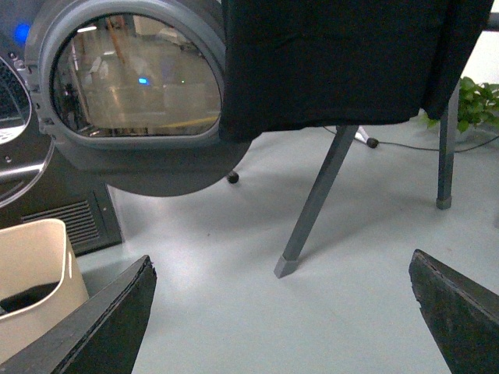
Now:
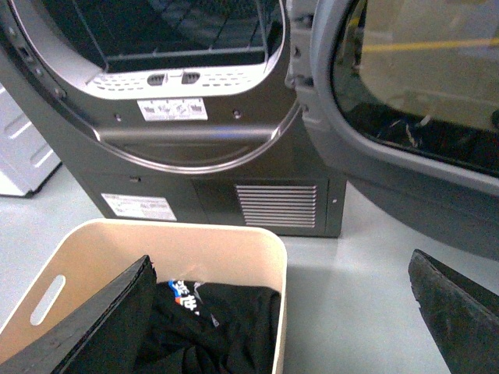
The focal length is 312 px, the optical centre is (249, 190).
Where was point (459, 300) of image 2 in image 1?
on the gripper
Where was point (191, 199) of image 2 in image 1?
hidden
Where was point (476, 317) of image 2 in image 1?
on the gripper
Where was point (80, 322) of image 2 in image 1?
on the gripper
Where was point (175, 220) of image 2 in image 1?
hidden
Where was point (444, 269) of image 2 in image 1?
on the gripper
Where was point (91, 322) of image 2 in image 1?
on the gripper
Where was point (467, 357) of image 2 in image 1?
on the gripper
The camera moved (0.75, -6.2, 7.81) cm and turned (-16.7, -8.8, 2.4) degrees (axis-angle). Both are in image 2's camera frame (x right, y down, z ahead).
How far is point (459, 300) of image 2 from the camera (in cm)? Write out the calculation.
Match in image 1: it moves with the camera, so can't triangulate
Estimated depth ≈ 7.7 cm
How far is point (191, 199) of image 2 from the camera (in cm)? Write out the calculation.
Match in image 1: hidden, so can't triangulate
Estimated depth ≈ 64.3 cm
